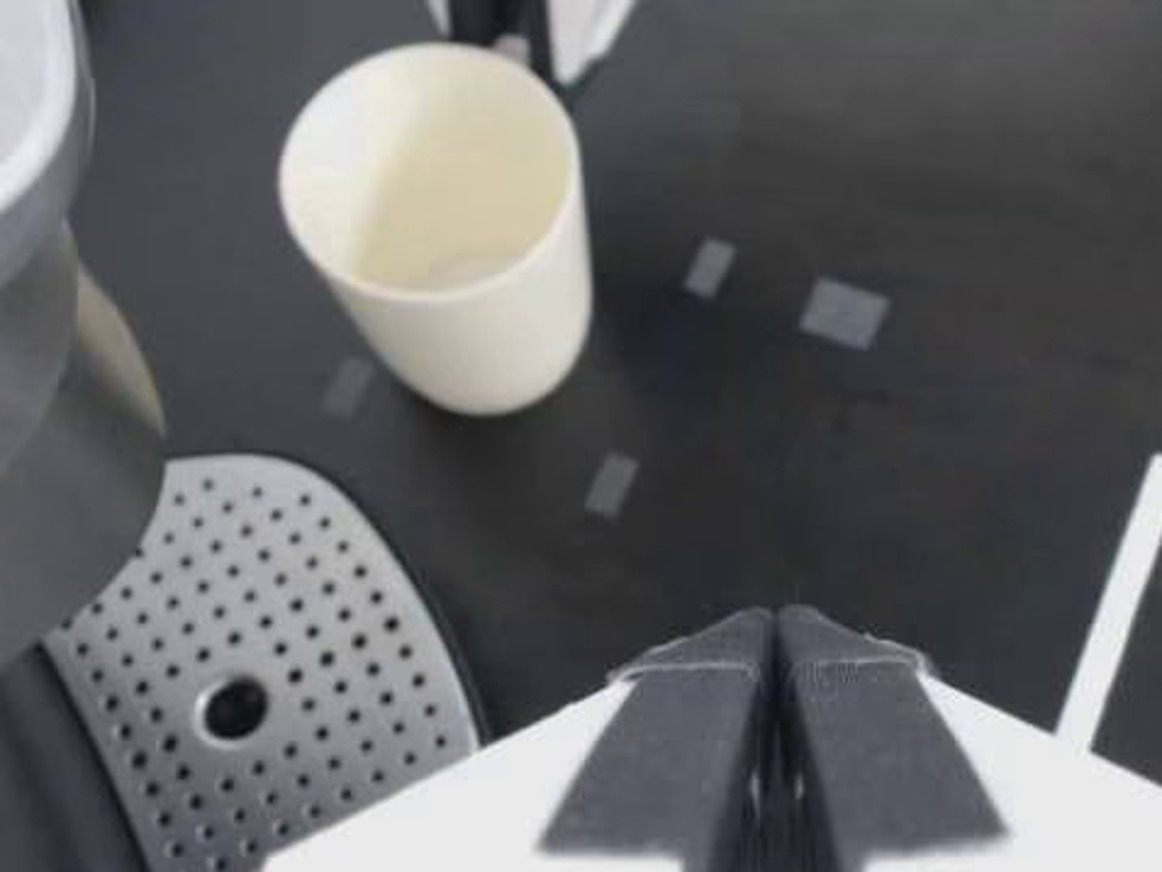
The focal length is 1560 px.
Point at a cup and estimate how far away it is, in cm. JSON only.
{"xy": [429, 164], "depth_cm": 44.3}
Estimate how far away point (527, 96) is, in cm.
41.8
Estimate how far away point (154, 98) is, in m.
0.51
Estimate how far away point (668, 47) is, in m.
0.51
